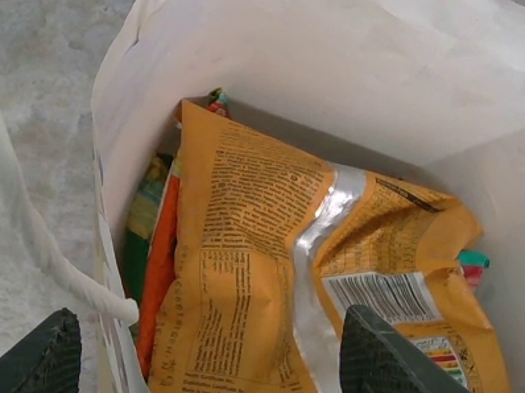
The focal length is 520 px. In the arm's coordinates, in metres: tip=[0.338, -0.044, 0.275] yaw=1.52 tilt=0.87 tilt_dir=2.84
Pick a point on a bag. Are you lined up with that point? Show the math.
Bag: at (333, 28)
Spot straight below the gripper: (129, 340)
Offset right in the image ~ 0.062 m
Offset up in the image ~ 0.108 m
Image right, in the arm's axes = (cos(yaw), sin(yaw)) = (cos(1.52), sin(1.52)) = (0.051, 0.999)
Image up, in the arm's axes = (-sin(yaw), cos(yaw)) = (-0.999, 0.051)
Move = offset right * image right + offset up * image up = 0.062 * (0.051, 0.999) + 0.108 * (-0.999, 0.051) = (-0.105, 0.067) m
New position = tip + move = (0.338, -0.044) + (-0.105, 0.067) = (0.233, 0.023) m
Length of the move = sqrt((-0.105)**2 + 0.067**2) = 0.125 m
Lined up (within 0.02 m)? 0.125 >= 0.02, so no
